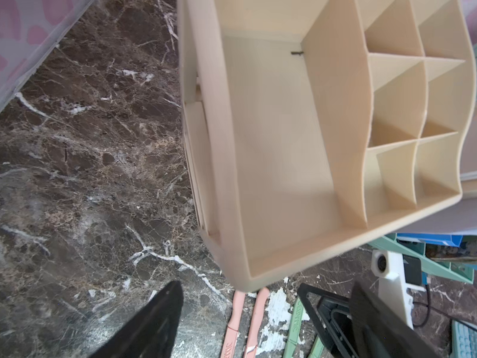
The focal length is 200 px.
Would you say the end effector should go up or down, in its camera view, to point directly at the beige organizer seen at x=324, y=136?
(A) down
(B) up
B
Tell me the gap between the fingertips and the pink knife seen at x=231, y=343.
(A) 1262 millimetres
(B) 618 millimetres
(C) 303 millimetres
C
How big is the sideways gap from the hand to the beige organizer seen at x=324, y=136, and which way?
(A) right by 46 millimetres
(B) left by 46 millimetres
A
Depth reading at the beige organizer seen at x=324, y=136?
(A) 154 millimetres
(B) 92 millimetres
A
